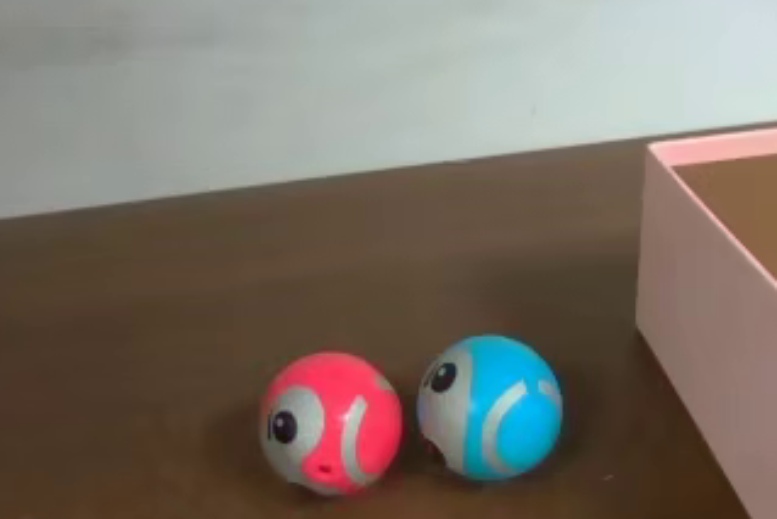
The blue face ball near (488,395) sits 30 cm from the camera.
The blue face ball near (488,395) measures 6 cm across.
